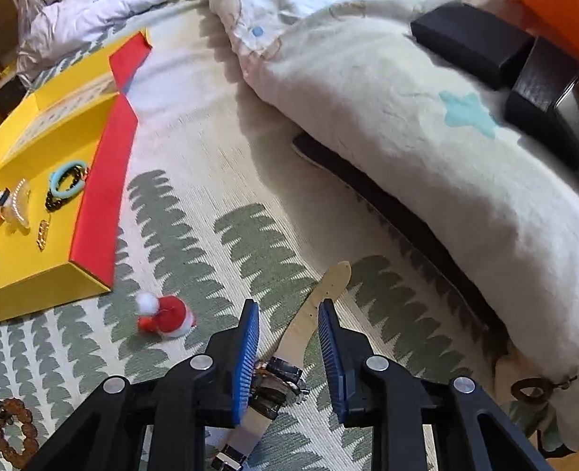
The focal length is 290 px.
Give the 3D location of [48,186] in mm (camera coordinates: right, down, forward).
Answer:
(-347, -70, 312)

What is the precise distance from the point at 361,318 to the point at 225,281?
0.353 feet

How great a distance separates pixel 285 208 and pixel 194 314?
11.9cm

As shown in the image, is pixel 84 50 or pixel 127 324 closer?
pixel 127 324

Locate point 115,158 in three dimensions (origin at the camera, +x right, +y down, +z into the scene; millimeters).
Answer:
(-187, -84, 268)

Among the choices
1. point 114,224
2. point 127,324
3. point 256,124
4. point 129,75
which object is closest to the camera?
point 127,324

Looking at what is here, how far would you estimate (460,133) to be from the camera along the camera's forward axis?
143mm

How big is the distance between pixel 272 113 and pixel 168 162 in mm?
130

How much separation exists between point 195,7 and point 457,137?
757 mm

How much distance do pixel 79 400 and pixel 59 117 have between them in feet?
1.329

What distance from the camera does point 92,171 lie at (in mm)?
218

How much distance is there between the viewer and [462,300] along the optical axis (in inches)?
8.09

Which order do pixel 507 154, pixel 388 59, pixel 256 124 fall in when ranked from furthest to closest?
pixel 256 124 > pixel 388 59 > pixel 507 154

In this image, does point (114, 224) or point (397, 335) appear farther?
point (114, 224)

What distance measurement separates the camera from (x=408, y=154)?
160 mm

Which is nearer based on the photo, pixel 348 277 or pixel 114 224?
pixel 348 277

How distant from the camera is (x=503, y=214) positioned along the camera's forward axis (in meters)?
0.122

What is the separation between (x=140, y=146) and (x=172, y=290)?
0.654 feet

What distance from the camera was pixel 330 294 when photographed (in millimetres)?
215

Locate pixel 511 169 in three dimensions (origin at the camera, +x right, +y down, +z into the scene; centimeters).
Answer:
(12.2, -3.6, 12.4)

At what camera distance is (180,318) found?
0.615ft

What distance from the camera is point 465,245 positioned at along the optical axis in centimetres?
14.9

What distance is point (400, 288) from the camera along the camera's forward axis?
217mm
